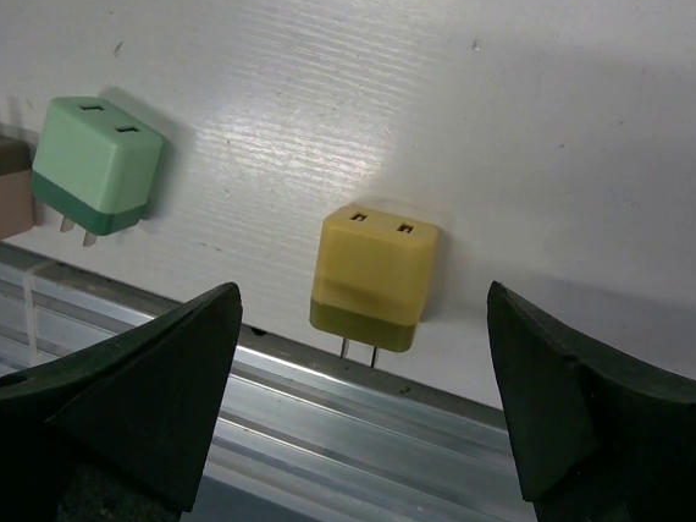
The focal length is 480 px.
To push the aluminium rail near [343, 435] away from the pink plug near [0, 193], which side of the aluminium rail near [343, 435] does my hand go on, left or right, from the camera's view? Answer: left
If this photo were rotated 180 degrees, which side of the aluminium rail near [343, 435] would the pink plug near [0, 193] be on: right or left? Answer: right
